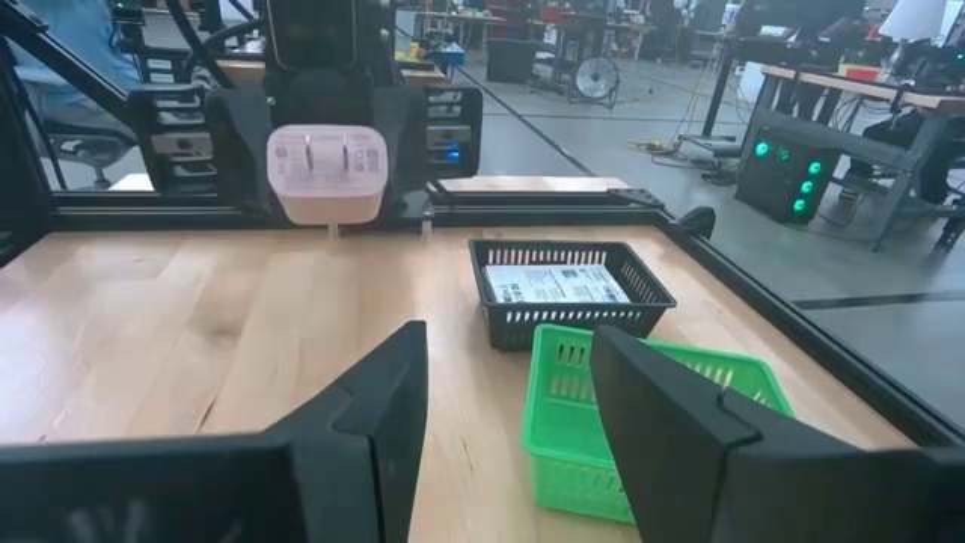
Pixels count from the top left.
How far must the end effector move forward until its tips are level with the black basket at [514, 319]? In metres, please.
0.24 metres
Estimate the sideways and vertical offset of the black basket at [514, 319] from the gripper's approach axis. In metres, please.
right by 0.01 metres / down by 0.11 metres
